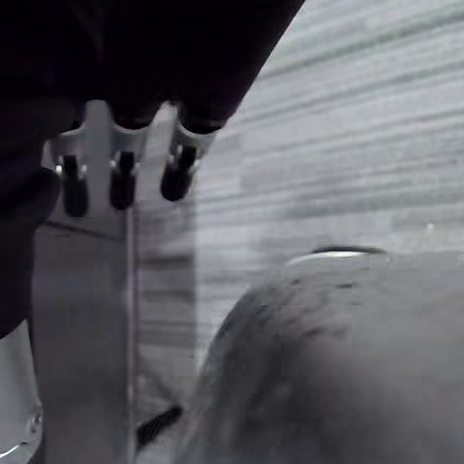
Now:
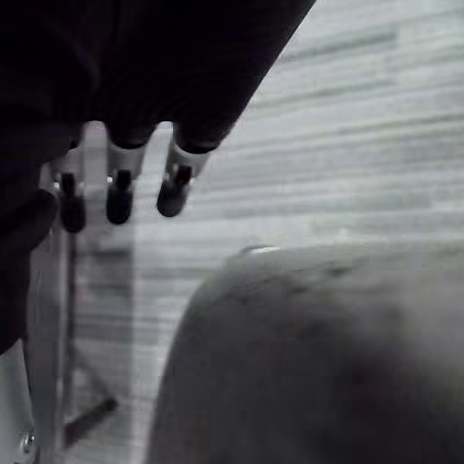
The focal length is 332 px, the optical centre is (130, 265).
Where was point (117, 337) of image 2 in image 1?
[181, 343]
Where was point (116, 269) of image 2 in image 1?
[178, 274]
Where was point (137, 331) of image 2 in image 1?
[201, 336]
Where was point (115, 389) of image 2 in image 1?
[180, 395]
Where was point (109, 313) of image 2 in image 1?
[173, 318]
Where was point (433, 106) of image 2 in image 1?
out of view
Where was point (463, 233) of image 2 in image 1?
out of view
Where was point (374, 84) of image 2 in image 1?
[458, 65]
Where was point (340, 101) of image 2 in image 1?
[420, 86]
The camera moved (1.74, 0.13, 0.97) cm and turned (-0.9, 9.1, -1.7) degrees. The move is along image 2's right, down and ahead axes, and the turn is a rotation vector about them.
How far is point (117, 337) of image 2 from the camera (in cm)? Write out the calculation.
In image 1: (181, 343)
Lens distortion: small
Without the rotation = (181, 343) rotated by (0.9, -9.1, 1.7) degrees = (126, 337)
Parallax in x = 126 - 117 = 9 px, too small to triangulate
Depth by eye ~ 66.4 cm
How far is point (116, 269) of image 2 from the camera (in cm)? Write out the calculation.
In image 1: (178, 274)
Lens distortion: small
Without the rotation = (178, 274) rotated by (0.9, -9.1, 1.7) degrees = (125, 269)
Parallax in x = 125 - 116 = 9 px, too small to triangulate
Depth by eye ~ 66.8 cm
